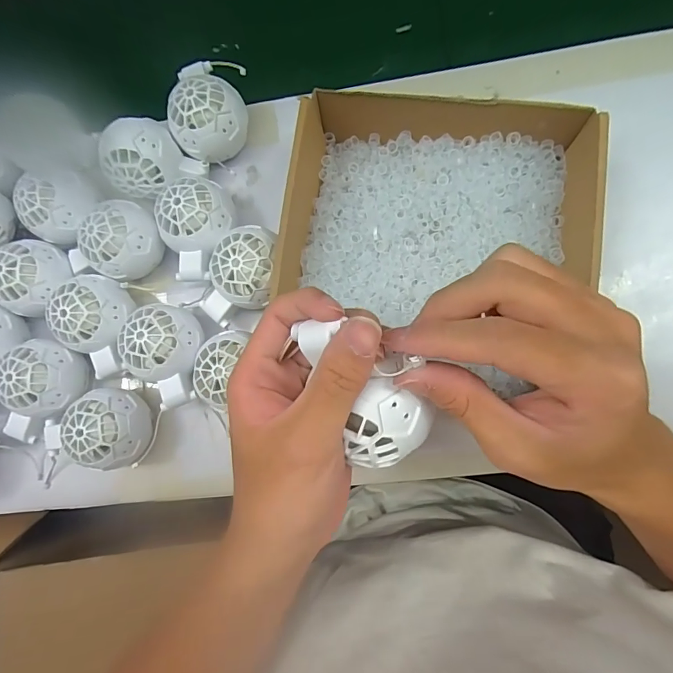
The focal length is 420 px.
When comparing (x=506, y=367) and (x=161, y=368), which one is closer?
(x=506, y=367)

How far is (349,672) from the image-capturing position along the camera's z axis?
0.234m

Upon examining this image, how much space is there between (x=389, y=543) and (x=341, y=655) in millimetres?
102

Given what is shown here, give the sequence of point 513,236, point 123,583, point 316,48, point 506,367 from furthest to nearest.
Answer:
point 316,48
point 123,583
point 513,236
point 506,367

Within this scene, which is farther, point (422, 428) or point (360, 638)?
point (360, 638)

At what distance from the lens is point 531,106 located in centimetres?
28.9

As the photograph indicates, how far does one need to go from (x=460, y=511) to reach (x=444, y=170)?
0.300m

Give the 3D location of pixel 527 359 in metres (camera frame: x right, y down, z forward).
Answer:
(0.070, 0.009, 0.153)

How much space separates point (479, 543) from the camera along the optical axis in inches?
11.95

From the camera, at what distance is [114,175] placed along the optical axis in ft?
1.073

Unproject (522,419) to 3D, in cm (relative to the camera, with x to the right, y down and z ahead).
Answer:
(7.6, 3.4, 17.3)

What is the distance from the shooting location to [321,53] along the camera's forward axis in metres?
0.472

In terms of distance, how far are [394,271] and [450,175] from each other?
0.085 metres

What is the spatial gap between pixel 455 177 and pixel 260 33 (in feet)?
0.959

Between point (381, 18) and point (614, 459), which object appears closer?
point (614, 459)

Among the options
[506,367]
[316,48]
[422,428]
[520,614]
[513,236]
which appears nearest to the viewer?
[506,367]

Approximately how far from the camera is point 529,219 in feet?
1.029

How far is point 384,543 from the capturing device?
33.7 cm

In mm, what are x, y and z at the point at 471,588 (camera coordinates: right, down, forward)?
(87, 163, 272)

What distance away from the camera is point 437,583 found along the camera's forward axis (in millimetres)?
281

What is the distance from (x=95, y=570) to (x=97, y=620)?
0.131 ft

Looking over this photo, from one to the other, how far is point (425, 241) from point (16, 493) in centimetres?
40.8

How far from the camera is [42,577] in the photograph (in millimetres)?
322
